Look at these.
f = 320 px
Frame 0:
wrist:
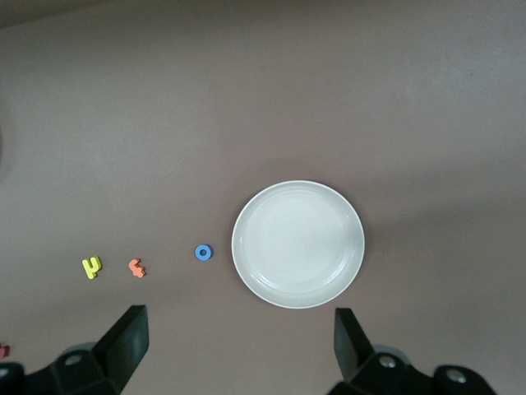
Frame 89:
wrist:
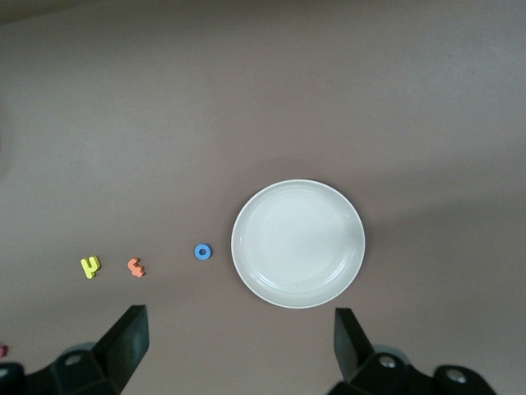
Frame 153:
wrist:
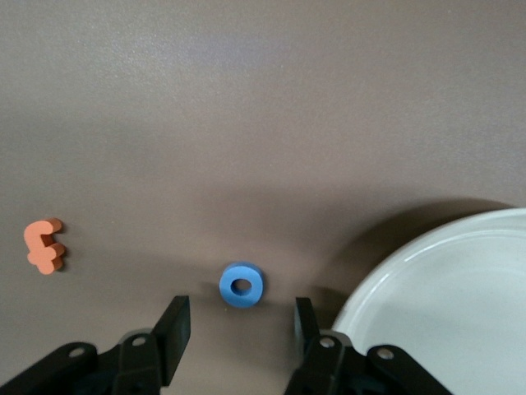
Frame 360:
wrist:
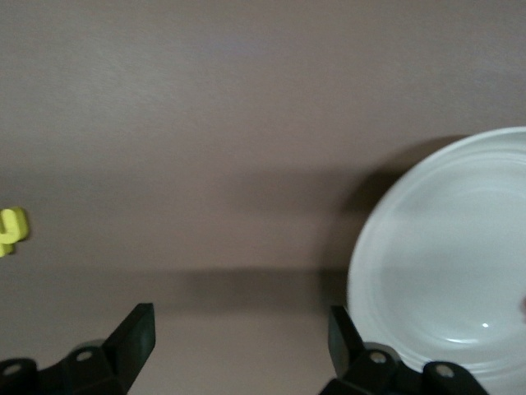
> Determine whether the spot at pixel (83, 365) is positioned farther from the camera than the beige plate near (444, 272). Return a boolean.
False
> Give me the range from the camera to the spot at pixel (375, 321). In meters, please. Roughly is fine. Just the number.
0.23
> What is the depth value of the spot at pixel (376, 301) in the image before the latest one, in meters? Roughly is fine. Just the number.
0.18
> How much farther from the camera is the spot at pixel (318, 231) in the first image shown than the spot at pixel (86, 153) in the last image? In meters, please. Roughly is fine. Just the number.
0.28
